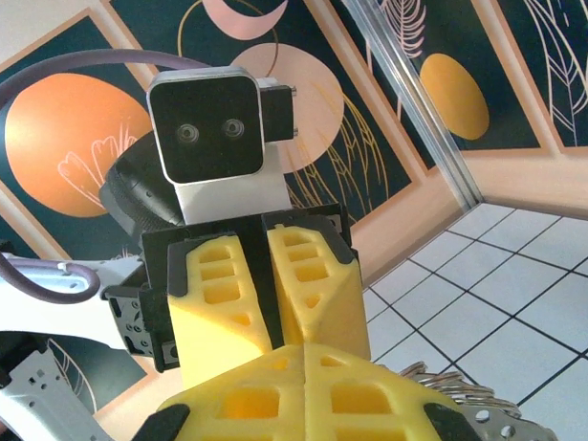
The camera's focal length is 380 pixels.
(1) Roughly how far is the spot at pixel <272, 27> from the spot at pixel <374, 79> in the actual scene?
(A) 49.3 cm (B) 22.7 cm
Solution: B
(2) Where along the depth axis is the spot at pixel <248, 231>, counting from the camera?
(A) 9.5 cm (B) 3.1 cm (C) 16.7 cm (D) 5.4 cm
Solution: C
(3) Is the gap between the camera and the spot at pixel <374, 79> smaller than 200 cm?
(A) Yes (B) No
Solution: A
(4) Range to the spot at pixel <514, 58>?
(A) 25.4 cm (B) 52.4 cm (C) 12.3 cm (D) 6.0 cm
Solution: B
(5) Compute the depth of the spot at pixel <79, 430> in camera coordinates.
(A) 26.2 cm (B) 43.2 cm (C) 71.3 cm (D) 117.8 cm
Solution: B
